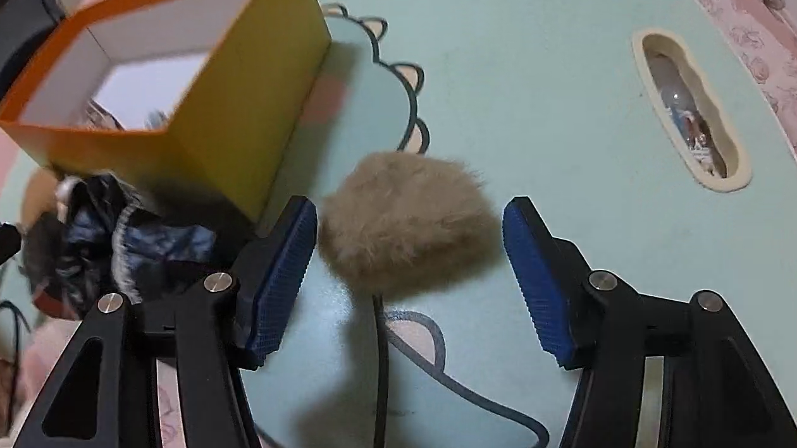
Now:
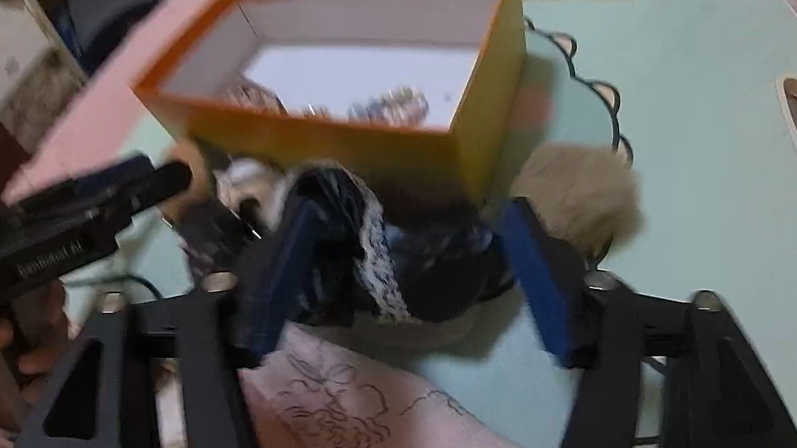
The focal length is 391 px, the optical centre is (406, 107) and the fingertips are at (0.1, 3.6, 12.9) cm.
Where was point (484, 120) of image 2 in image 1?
[246, 116]
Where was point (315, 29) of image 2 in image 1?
[154, 44]
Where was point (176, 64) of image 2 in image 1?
[33, 94]
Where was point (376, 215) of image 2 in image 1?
[124, 218]
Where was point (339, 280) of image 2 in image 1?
[98, 278]
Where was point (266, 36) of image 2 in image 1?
[115, 56]
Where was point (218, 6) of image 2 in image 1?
[68, 32]
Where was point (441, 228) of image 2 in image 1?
[172, 228]
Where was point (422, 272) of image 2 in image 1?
[151, 271]
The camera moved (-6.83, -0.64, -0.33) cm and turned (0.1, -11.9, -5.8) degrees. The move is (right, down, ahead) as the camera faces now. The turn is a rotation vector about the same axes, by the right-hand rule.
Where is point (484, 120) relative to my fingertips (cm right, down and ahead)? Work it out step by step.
In image 1: (246, 116)
Lens distortion: too large to triangulate
Depth by eye ≈ 15.7 cm
Right of the camera = (x − centre x) × depth / focal length = (484 − 406) × 15.7 / 391 = 3.1 cm
Down from the camera = (y − centre y) × depth / focal length = (120 − 107) × 15.7 / 391 = 0.5 cm
Offset = (right, down, depth) − fingertips = (3.1, 0.5, 15.7) − (0.1, 3.6, 12.9) = (3.0, -3.1, 2.8) cm
Would closing now pinch that exact spot? no
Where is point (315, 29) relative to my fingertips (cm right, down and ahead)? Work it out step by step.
In image 1: (154, 44)
Lens distortion: too large to triangulate
Depth by eye ≈ 30.0 cm
Right of the camera ≈ -7.2 cm
Down from the camera ≈ -6.2 cm
Offset = (right, down, depth) − fingertips = (-7.2, -6.2, 30.0) − (0.1, 3.6, 12.9) = (-7.3, -9.8, 17.1) cm
Would closing now pinch that exact spot? no
